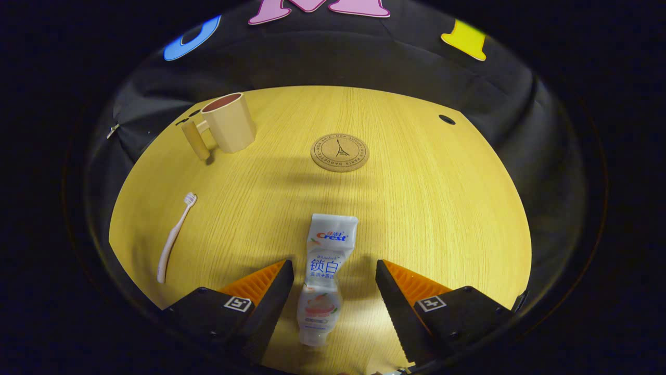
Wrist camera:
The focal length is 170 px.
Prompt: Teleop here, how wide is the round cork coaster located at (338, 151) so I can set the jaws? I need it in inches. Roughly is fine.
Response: About 4 in.

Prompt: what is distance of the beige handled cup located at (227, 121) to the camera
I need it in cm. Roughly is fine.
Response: About 20 cm.

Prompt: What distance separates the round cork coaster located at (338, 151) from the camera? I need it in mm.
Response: About 260 mm.

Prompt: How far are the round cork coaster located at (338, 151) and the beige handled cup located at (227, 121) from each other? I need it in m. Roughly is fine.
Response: About 0.19 m.

